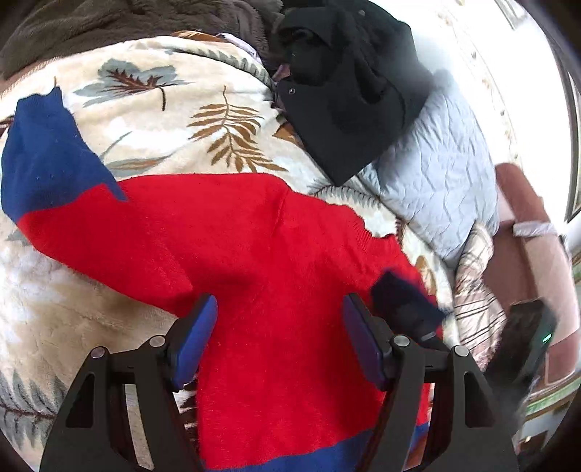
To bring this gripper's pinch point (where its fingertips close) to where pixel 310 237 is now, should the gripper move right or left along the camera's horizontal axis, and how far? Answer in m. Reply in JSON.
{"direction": "right", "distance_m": 0.032}

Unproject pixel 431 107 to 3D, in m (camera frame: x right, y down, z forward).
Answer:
(0.312, -0.265, 0.319)

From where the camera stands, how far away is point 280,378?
0.145 metres

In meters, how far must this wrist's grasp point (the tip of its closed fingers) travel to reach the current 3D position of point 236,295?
0.041

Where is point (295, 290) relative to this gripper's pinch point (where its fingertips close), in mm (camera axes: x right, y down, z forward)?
(15, 12, 62)

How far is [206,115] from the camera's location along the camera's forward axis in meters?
0.245

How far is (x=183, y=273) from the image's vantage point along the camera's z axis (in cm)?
12.8

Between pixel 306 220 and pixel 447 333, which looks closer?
pixel 306 220

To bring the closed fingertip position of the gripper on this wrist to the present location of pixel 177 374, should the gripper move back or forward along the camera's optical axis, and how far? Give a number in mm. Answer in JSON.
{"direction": "back", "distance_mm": 70}

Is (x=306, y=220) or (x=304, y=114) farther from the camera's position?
(x=304, y=114)

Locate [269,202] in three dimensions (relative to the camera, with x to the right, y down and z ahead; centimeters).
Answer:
(-0.9, -3.2, 20.5)

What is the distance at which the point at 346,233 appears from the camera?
266mm

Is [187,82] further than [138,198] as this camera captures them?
Yes

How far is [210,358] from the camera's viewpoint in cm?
12.4

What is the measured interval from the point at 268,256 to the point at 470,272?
659 mm

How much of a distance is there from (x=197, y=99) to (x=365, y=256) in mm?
307

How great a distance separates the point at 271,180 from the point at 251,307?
12.1 cm

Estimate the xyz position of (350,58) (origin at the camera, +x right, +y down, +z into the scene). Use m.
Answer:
(0.119, -0.301, 0.273)

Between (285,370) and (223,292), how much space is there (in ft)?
0.258

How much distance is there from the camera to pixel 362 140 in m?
0.317

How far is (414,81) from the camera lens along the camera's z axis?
12.12 inches

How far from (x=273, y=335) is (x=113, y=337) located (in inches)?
4.53

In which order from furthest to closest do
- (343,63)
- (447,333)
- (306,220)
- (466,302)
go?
(466,302) → (447,333) → (343,63) → (306,220)

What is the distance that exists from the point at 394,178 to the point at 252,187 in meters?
0.312

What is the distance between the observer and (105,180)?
121 mm

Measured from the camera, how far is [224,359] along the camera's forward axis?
12.8cm

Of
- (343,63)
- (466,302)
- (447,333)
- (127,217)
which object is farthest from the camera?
(466,302)
